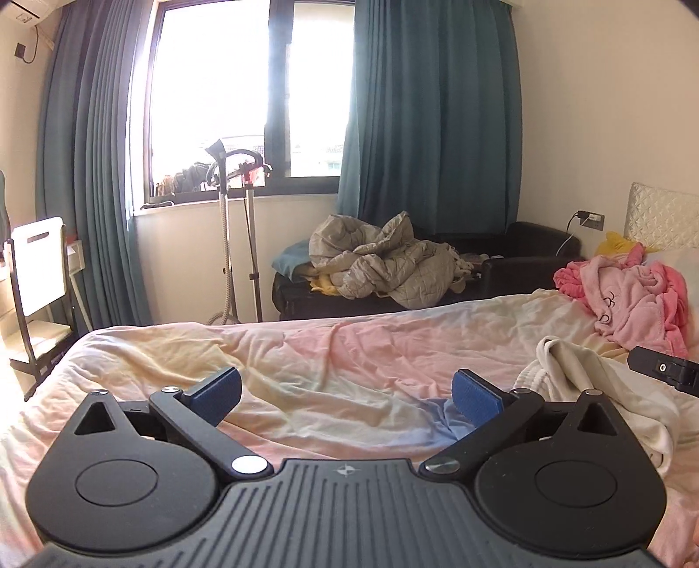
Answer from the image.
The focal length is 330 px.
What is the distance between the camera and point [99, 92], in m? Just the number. 1.149
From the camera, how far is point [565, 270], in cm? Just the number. 93.5
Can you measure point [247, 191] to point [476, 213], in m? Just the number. 1.389
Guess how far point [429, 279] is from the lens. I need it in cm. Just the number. 136.0
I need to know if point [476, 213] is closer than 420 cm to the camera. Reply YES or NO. YES
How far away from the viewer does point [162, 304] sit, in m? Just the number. 1.692
